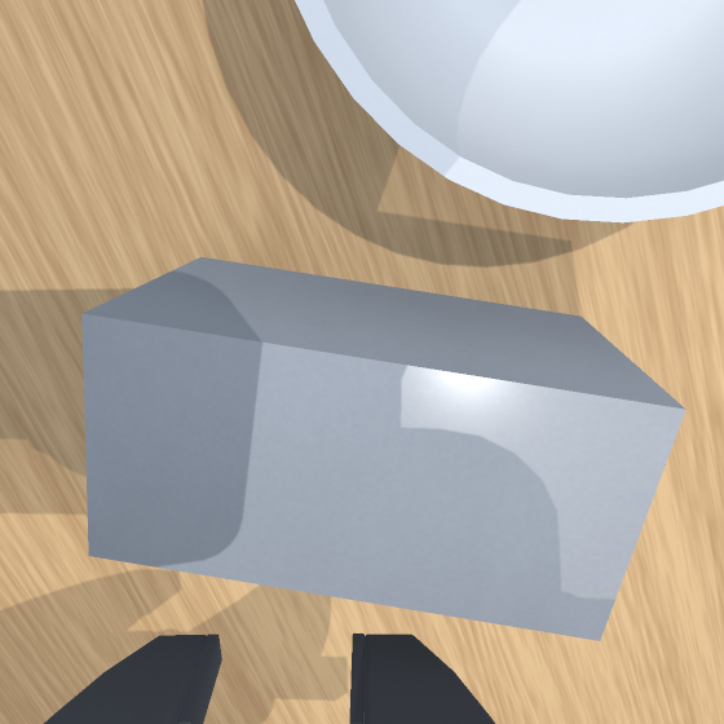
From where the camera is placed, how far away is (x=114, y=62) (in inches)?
3.61

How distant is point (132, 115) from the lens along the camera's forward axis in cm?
9.4

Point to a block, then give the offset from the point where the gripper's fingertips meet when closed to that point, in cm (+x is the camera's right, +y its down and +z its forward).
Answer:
(370,444), offset (1.3, -3.4, -2.1)

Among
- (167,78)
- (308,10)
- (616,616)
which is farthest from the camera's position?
(616,616)

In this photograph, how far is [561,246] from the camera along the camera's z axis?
0.316 feet

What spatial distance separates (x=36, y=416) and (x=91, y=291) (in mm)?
30

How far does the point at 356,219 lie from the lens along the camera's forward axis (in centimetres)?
9.7

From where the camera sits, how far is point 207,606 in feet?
0.420

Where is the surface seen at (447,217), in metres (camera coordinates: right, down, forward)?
(0.014, -0.024, 0.096)

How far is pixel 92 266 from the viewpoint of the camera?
0.103 meters

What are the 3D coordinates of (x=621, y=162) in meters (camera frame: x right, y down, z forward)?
(0.035, -0.027, 0.077)

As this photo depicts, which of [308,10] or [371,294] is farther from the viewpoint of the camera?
[371,294]

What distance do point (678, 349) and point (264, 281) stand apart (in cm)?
7.3

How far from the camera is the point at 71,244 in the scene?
0.336 ft

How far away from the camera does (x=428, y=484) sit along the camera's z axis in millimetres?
68

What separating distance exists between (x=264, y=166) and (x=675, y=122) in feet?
0.204

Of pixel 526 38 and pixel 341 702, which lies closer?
pixel 526 38
